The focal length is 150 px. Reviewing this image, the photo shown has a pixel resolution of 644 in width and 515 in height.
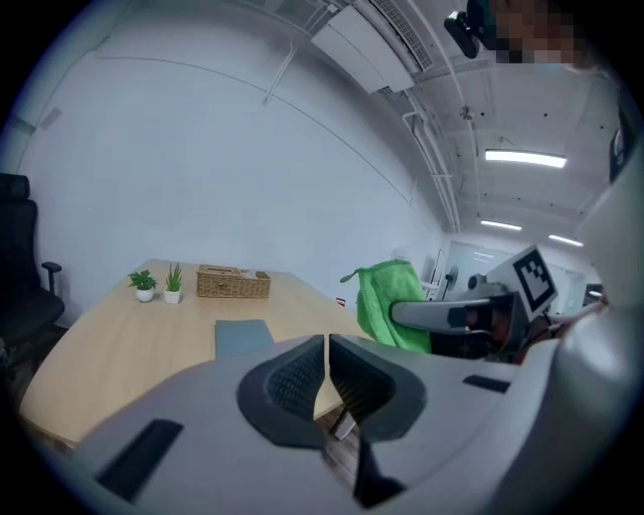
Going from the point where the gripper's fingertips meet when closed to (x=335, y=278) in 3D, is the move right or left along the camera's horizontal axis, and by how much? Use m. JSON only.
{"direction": "right", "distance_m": 0.120}

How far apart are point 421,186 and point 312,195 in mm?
2608

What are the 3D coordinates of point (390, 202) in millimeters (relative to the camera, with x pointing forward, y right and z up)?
(2040, 984, 807)

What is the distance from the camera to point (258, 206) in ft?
3.416

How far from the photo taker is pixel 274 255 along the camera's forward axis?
118.8 centimetres

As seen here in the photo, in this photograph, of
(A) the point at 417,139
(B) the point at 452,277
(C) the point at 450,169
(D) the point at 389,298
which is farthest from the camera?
(B) the point at 452,277

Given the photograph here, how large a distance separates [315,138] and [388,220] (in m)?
1.468

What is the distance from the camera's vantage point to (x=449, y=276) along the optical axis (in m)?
3.277

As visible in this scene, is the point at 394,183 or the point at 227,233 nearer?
the point at 227,233

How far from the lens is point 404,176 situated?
7.142ft

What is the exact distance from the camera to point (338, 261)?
1.615m

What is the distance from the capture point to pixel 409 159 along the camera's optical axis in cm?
221.2

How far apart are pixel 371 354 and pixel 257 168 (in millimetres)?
1260

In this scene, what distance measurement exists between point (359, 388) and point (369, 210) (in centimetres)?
192.1

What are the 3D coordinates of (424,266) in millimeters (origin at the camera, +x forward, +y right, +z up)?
(3236, 2404, -206)

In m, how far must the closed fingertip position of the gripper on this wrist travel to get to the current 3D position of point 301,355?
0.041

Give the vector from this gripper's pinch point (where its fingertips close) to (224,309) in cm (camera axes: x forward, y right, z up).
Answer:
(34.8, -35.3, -12.8)

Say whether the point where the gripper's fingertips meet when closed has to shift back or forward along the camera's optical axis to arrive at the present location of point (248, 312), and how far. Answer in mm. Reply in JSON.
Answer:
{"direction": "forward", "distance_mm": 380}

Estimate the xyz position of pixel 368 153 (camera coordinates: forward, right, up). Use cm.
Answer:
(161.5, 55.6, 129.2)

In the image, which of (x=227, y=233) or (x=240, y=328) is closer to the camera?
(x=240, y=328)

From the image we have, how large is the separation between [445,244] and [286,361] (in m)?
5.526

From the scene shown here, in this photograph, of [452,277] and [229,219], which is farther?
[452,277]

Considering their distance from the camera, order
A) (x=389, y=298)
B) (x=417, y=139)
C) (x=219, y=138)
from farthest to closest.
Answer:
(x=417, y=139)
(x=219, y=138)
(x=389, y=298)

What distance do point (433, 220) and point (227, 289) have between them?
13.994ft

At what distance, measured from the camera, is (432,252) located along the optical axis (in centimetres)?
348.6

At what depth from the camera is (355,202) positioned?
1619mm

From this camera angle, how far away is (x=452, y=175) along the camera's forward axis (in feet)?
6.648
